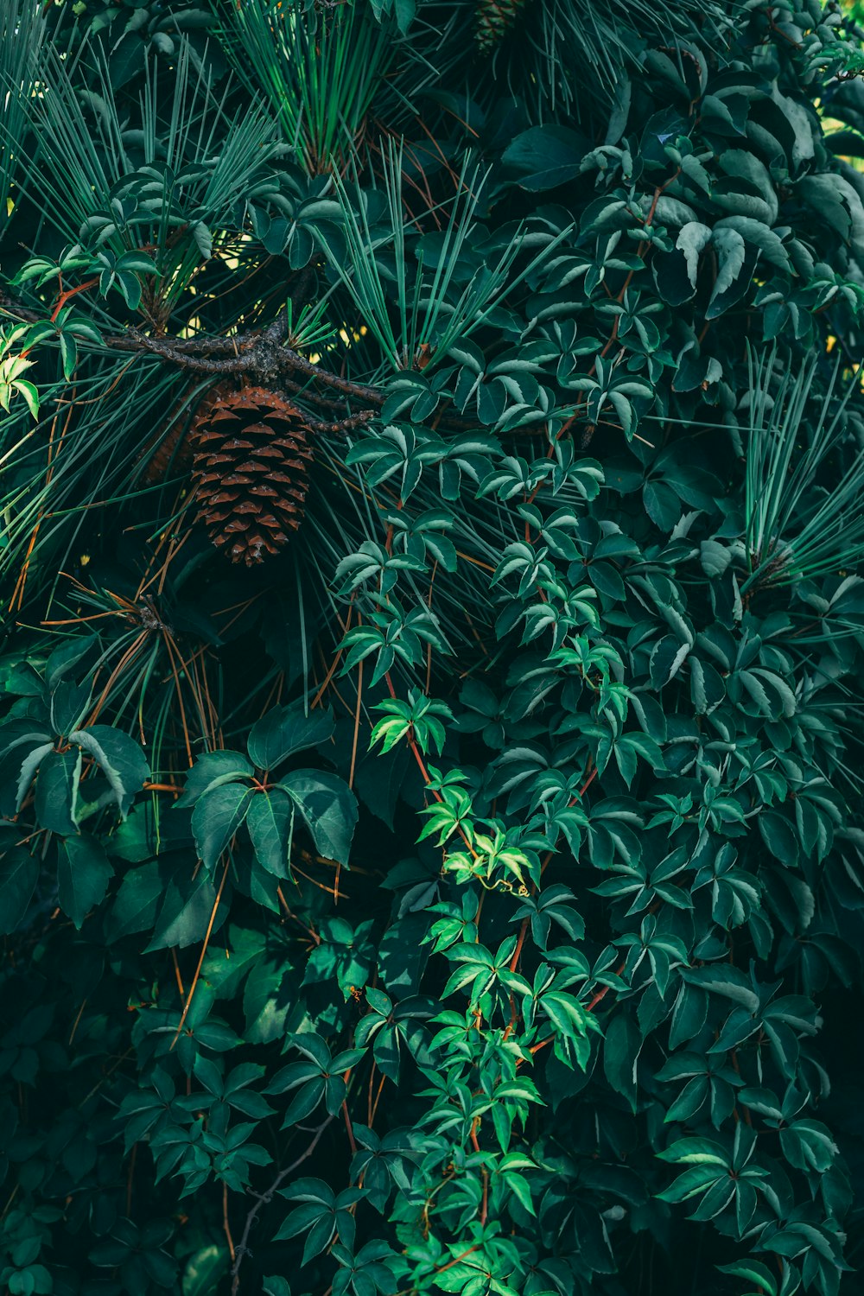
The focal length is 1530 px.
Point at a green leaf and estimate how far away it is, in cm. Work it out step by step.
Location: (82, 876)
Edge pixels: (78, 927), (85, 834)
Span in pixels = sqrt((85 - 78)^2 + (927 - 834)^2) = 93 px
Real span ≈ 5.3 cm
Depth = focal length * real span / span in pixels = 1530 * 5.3 / 93 = 87.2 cm
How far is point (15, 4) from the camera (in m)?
0.899
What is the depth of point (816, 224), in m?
1.017
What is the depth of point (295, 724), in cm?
89.8
